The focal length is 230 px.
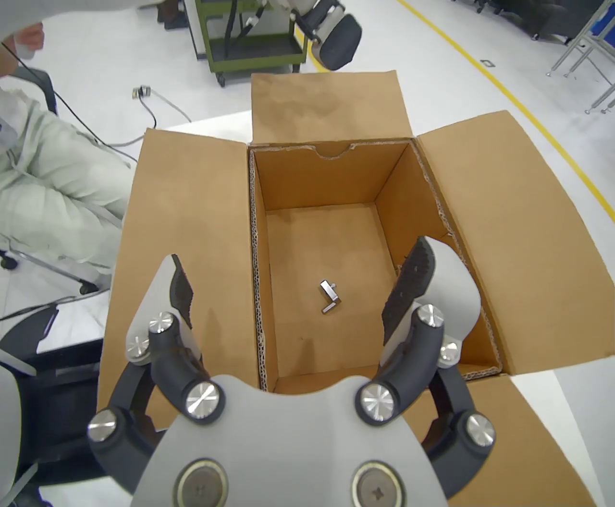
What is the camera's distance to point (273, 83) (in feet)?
1.086

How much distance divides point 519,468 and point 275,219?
416 mm

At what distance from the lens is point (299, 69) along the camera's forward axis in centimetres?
160.7

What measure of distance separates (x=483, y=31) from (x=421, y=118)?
2171 mm

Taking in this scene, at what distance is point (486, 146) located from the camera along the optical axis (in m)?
0.272

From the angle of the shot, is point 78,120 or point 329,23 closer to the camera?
point 329,23

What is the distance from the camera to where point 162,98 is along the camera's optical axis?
147.7cm

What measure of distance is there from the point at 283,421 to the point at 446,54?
3.078m

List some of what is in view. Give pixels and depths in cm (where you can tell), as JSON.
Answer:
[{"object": "chair", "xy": [42, 88]}, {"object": "small metal L-shaped bracket", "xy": [330, 299], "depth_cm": 37.7}]

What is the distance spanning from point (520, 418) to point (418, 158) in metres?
0.294

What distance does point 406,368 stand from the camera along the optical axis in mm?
64

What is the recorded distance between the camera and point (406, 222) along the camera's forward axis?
34.8cm

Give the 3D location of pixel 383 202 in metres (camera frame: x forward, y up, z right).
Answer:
(0.416, 0.079, 0.153)

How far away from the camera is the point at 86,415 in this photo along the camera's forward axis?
496 millimetres

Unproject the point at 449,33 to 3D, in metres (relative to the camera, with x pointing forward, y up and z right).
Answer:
(2.234, 2.297, 1.638)

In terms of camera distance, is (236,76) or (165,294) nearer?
(165,294)

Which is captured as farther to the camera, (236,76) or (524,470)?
(236,76)
